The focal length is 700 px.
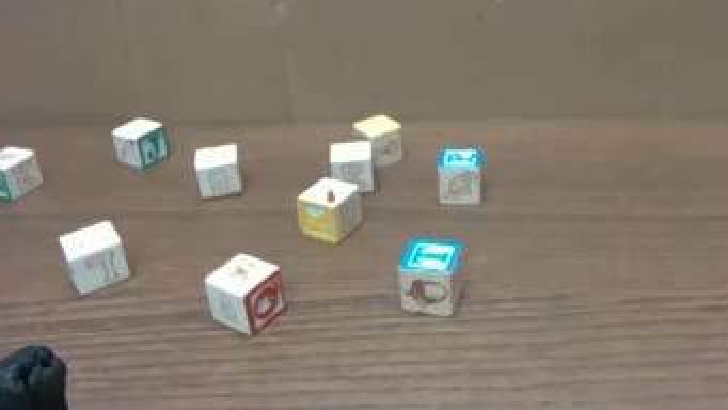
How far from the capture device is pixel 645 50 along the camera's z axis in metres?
0.573

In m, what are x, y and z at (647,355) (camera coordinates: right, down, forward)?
(0.146, 0.077, 0.352)

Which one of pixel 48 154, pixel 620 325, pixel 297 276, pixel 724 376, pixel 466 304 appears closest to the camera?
pixel 724 376

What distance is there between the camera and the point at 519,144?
57.3cm

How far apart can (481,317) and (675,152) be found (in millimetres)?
255

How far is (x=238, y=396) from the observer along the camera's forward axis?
362mm

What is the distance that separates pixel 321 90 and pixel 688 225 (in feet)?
1.122

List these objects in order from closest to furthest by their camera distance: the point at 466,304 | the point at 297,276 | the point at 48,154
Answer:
the point at 466,304, the point at 297,276, the point at 48,154

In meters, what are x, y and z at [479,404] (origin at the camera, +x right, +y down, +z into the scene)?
(0.056, 0.095, 0.339)

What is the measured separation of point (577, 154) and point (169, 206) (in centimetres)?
32.0

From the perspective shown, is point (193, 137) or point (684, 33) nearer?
point (684, 33)

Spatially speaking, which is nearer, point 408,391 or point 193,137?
point 408,391

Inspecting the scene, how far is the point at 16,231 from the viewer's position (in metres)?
0.529

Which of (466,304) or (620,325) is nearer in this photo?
(620,325)

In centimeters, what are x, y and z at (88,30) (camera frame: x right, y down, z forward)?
(-25.3, -16.2, 65.3)

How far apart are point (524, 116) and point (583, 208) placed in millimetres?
164

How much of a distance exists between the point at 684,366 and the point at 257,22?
0.448 meters

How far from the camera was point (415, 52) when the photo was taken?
60.8 centimetres

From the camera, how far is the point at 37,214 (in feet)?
1.800

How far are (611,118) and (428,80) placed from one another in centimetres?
17.0

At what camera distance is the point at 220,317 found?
410 millimetres

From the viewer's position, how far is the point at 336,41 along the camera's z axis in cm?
61.4

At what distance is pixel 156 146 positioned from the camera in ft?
1.969
